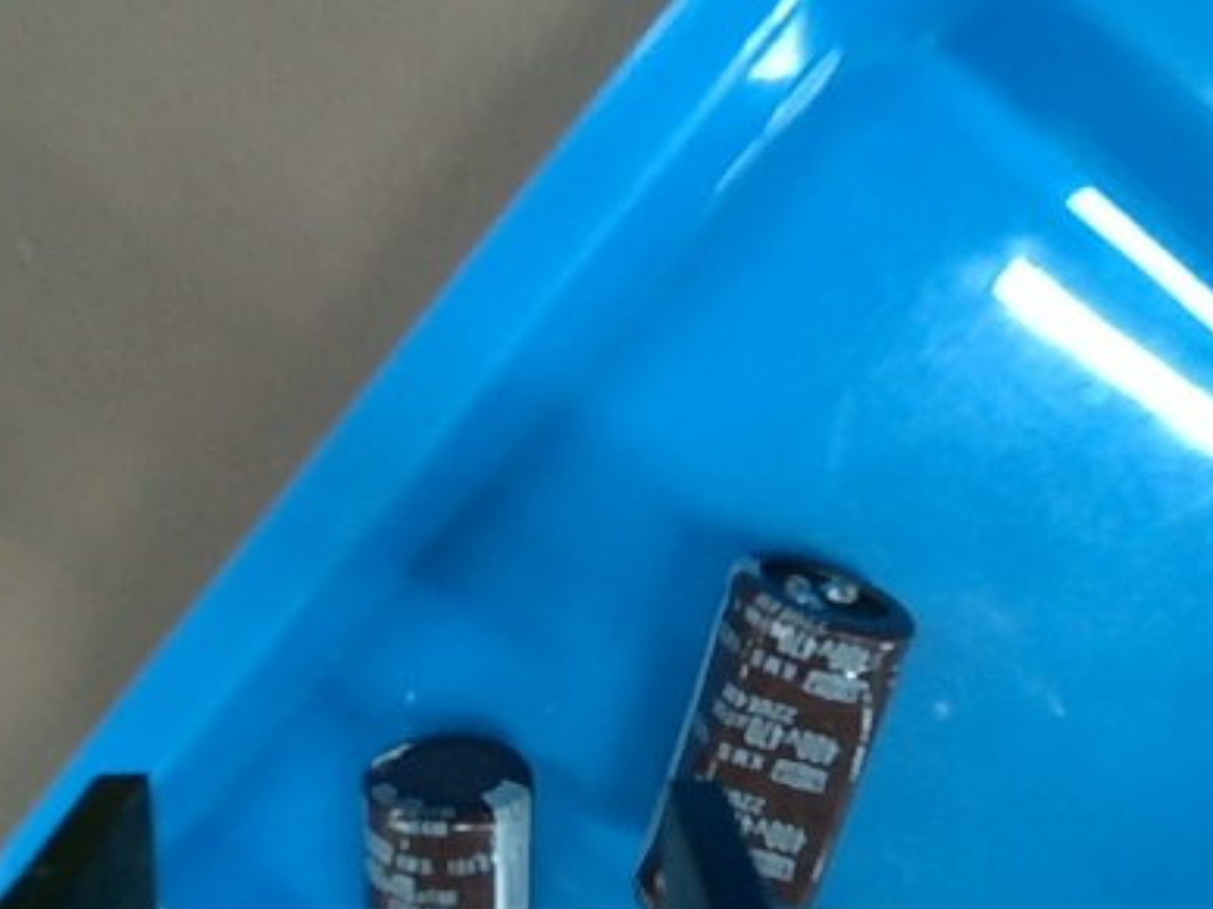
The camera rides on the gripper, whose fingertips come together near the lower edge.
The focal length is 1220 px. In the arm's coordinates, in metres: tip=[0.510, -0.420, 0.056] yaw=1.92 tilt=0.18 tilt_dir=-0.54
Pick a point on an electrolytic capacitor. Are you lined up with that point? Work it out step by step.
Electrolytic capacitor: pixel (448, 804)
Spot straight below the gripper: (469, 690)
Error right in the image ~ -0.001 m
Error up in the image ~ -0.010 m
Image right, in the arm's axes = (cos(yaw), sin(yaw)) = (cos(1.92), sin(1.92)) = (-0.342, 0.940)
Image up, in the arm's axes = (-sin(yaw), cos(yaw)) = (-0.940, -0.342)
Move = error right * image right + error up * image up = -0.001 * (-0.342, 0.940) + (-0.010) * (-0.940, -0.342) = (0.010, 0.002) m
Target = tip + move = (0.510, -0.420) + (0.010, 0.002) = (0.520, -0.418) m
Length of the move = sqrt(0.010**2 + 0.002**2) = 0.010 m
Lined up (within 0.02 m)? 0.010 < 0.02, so yes
